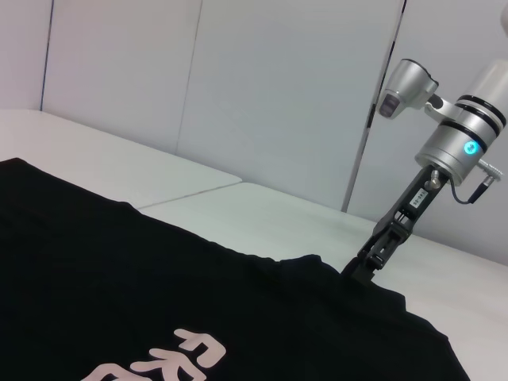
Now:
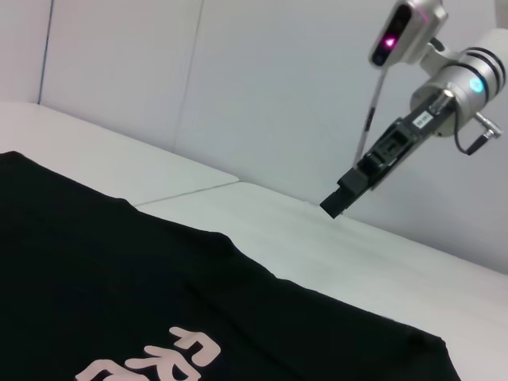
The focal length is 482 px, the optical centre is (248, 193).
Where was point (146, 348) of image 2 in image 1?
[151, 350]
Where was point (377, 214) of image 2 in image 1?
[381, 211]
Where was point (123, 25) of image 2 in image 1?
[122, 30]
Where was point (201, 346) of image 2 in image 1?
[206, 347]
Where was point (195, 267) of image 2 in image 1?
[199, 268]
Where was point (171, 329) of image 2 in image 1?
[175, 331]
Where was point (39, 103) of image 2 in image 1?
[41, 110]
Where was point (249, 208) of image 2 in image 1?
[253, 208]
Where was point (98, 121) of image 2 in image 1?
[100, 126]
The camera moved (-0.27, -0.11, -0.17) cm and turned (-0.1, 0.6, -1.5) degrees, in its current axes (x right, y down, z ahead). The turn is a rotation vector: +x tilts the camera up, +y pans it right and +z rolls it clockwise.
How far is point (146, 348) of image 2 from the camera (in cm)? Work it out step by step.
Same point in image 1: (151, 350)
Lens distortion: small
With the camera's turn undone = (151, 350) rotated by (0.1, -0.6, 1.5) degrees = (142, 347)
Parallax in x = 142 - 146 = -4 px, too small to triangulate
Estimated depth ~ 34.3 cm
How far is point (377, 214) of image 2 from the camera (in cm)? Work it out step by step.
Same point in image 1: (381, 211)
Lens distortion: small
With the camera's turn undone = (381, 211) rotated by (0.1, -0.6, 1.5) degrees = (375, 214)
Parallax in x = 375 - 377 = -2 px, too small to triangulate
Estimated depth ~ 83.2 cm
